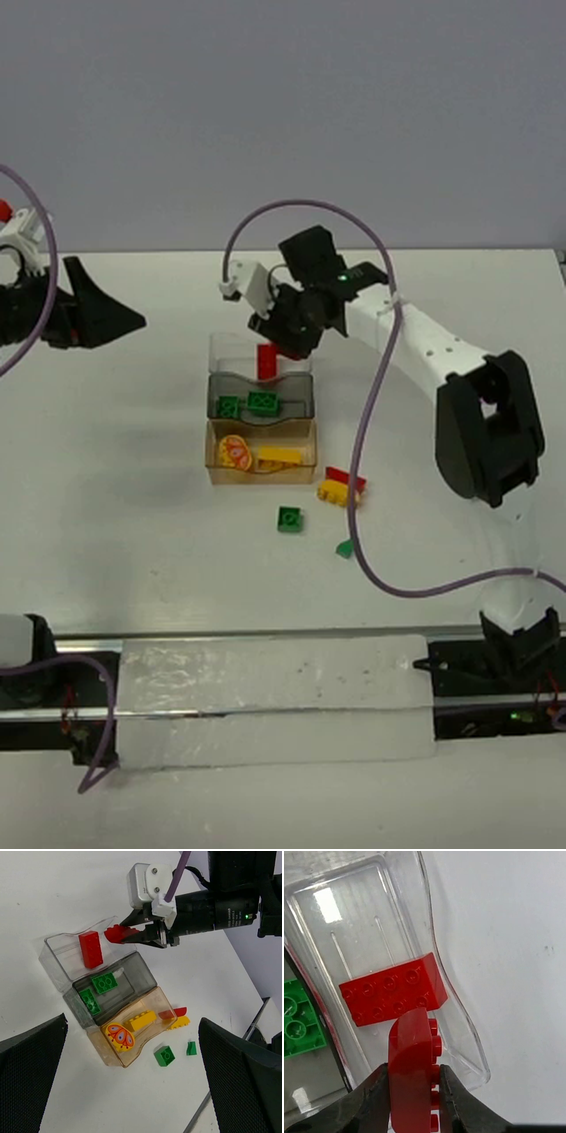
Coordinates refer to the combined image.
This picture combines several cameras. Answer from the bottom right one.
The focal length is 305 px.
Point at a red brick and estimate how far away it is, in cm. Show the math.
Position in the image: (392, 991)
Edge pixels: (350, 1010), (441, 978)
Size in pixels = √((441 − 350)² + (1010 − 978)²) = 96 px
True size ≈ 6.4 cm
Depth = focal length × true size ÷ size in pixels = 305 × 6.4 ÷ 96 = 20.3 cm
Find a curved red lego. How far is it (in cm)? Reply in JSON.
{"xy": [411, 1088], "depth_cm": 13.7}
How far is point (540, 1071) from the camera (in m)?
0.279
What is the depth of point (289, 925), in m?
0.201
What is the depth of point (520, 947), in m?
0.244
